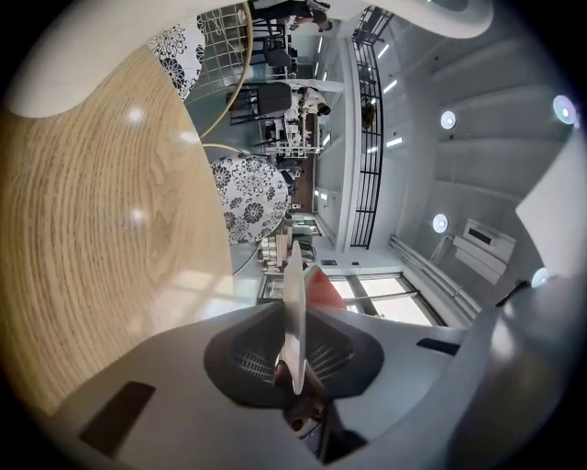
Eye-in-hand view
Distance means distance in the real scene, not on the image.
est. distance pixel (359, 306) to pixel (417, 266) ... 2.28 m
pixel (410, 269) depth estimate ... 3.34 m
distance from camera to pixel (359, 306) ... 2.79 m
